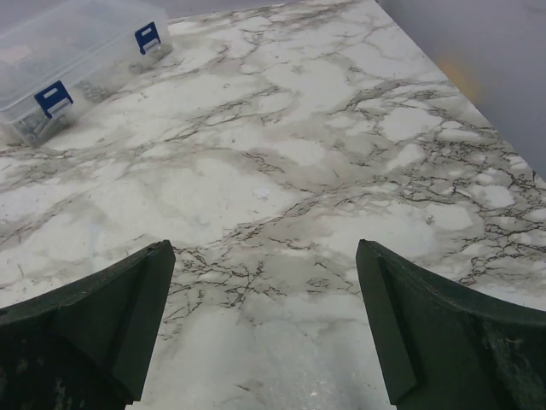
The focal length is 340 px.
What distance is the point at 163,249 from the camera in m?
0.142

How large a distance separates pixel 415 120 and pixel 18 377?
1.048 ft

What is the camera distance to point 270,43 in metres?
0.393

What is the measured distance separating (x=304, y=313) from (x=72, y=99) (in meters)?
0.284

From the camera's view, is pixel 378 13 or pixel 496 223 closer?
pixel 496 223

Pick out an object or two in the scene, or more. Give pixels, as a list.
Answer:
- clear plastic compartment box (68, 60)

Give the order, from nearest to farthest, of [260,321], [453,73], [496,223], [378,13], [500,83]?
1. [260,321]
2. [496,223]
3. [500,83]
4. [453,73]
5. [378,13]

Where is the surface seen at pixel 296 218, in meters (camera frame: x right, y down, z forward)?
(0.015, 0.008, 0.246)

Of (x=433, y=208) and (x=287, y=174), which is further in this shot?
(x=287, y=174)

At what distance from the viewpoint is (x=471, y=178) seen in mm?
261

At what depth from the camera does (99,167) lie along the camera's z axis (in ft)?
0.934

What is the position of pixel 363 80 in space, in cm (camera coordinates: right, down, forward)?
(9.1, -13.0, 34.2)

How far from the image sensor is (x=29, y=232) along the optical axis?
0.249 m

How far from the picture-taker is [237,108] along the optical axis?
0.323 meters

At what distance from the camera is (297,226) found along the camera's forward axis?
0.793 feet

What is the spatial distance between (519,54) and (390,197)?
0.180 m

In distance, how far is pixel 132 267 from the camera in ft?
0.370

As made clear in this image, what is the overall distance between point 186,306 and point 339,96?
0.240 metres
